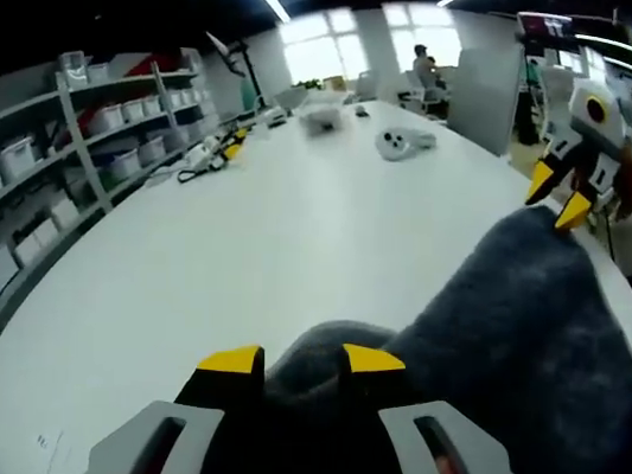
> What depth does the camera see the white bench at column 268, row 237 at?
301 mm from the camera.
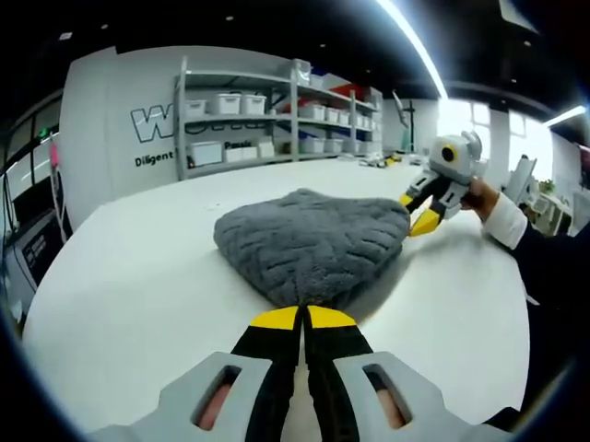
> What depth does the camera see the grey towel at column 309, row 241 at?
171 mm from the camera.
